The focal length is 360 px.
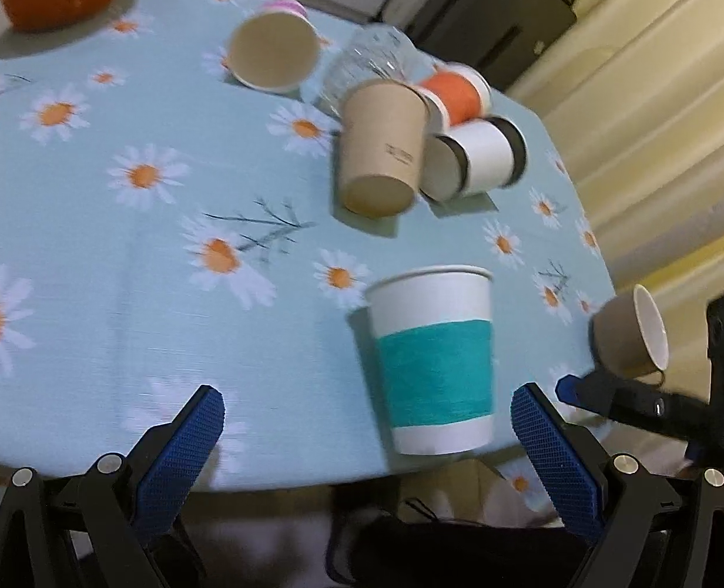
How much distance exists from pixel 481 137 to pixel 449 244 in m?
0.095

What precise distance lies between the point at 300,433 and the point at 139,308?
0.107 metres

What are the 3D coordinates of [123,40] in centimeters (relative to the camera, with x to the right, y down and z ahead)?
(-21.8, -22.7, 21.3)

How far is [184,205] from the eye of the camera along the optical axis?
0.643 ft

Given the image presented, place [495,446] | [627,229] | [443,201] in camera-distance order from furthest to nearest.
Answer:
[627,229]
[443,201]
[495,446]

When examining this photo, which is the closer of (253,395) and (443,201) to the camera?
(253,395)

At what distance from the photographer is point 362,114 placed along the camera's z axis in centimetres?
23.0

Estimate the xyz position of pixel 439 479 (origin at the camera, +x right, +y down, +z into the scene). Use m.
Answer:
(0.158, 0.384, 0.670)

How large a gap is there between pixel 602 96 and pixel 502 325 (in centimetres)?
103.1

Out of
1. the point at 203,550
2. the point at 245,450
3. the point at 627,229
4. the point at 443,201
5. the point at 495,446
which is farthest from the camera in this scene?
the point at 627,229

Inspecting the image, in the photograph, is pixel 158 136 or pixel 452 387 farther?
pixel 158 136

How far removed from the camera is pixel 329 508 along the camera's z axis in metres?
0.545

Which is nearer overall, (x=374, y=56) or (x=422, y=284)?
(x=422, y=284)

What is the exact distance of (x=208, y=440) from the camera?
0.100m

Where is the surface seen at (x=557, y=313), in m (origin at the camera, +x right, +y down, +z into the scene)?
(0.197, 0.021, 0.329)

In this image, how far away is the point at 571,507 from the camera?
0.067 metres

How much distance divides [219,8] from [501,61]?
1.074 meters

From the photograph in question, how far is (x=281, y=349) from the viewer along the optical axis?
0.193 meters

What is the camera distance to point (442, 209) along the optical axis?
0.303 m

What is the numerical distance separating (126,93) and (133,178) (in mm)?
89

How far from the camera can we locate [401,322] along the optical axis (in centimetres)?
17.7

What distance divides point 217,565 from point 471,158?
641mm

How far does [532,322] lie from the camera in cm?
30.4
